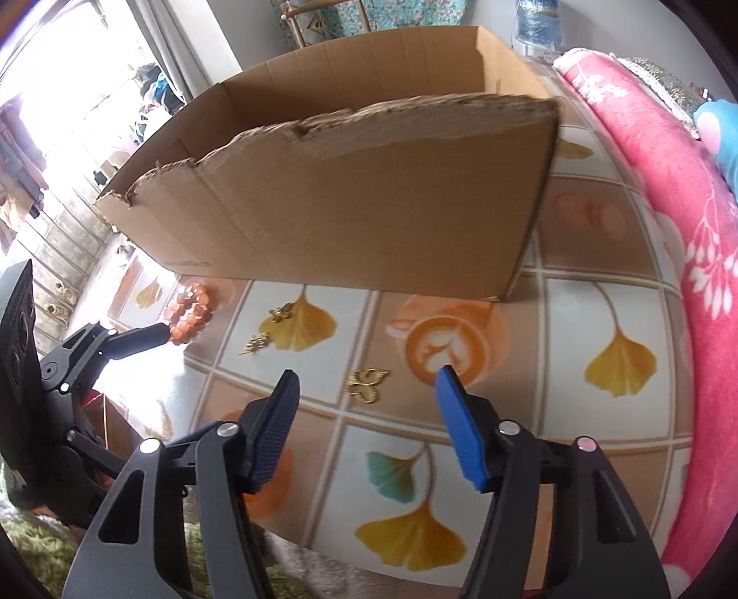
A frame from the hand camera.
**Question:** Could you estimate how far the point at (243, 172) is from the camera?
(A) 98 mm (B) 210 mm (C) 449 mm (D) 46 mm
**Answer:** A

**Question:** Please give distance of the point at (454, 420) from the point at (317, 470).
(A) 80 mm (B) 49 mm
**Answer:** A

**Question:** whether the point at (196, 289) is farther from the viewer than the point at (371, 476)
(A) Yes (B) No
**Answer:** A

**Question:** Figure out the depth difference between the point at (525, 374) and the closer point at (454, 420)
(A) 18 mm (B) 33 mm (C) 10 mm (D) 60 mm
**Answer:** B

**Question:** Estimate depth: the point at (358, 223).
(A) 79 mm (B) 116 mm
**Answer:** B

